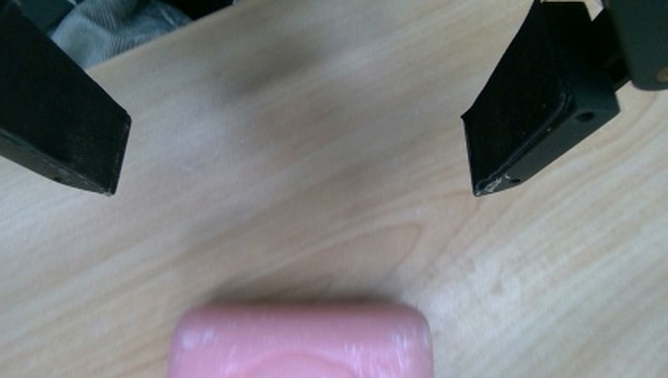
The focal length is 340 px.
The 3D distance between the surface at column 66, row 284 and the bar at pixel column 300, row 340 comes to 9 cm.
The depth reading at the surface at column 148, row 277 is 13 cm.
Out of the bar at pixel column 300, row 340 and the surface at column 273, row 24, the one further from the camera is the surface at column 273, row 24.
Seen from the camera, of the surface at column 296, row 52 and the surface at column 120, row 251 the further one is the surface at column 296, row 52.
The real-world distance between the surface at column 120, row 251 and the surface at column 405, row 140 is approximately 12 cm.
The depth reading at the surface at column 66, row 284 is 12 cm.
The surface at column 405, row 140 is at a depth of 14 cm.
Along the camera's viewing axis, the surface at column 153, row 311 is 12 cm out.
